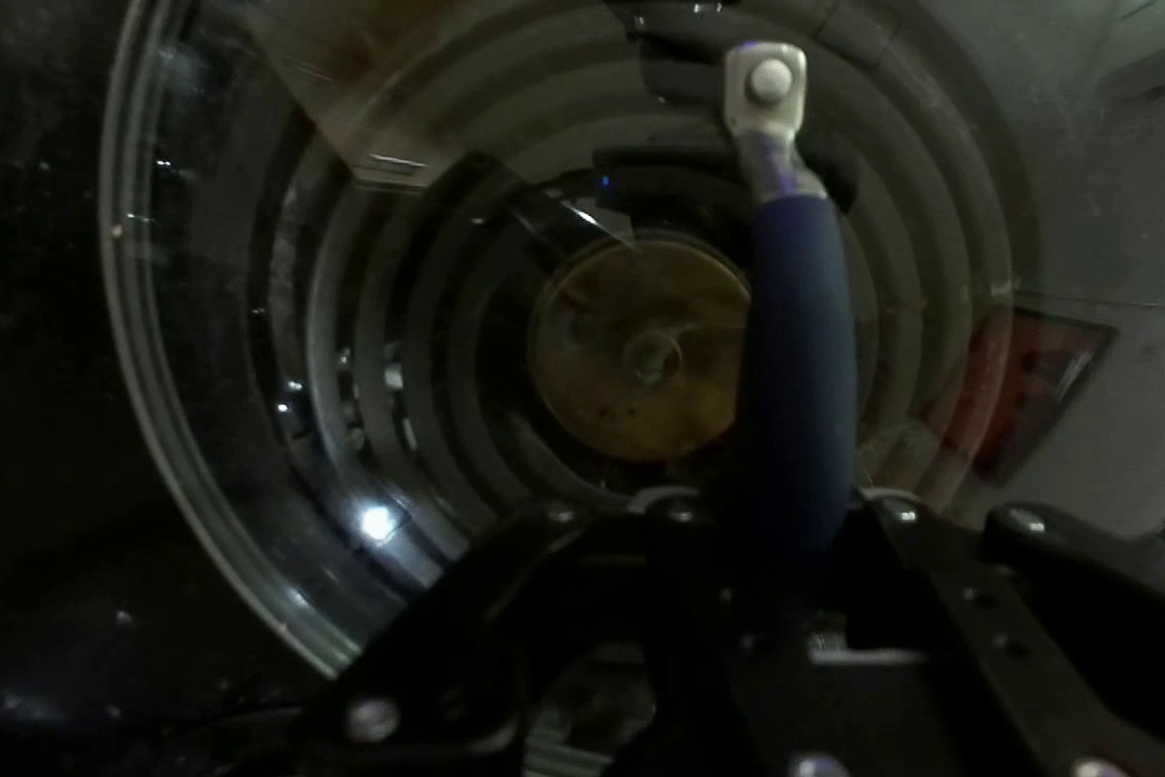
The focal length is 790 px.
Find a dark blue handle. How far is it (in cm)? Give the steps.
Location: (798, 386)
Endpoints: (740, 381), (855, 385)
Span in pixels = √((855 - 740)² + (385 - 381)²) = 115 px
Physical span ≈ 1.7 cm
Depth = focal length × physical span / span in pixels = 790 × 1.7 / 115 = 11.7 cm
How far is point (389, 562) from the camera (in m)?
0.22
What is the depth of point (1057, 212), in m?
0.21
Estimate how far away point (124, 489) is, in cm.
22.5
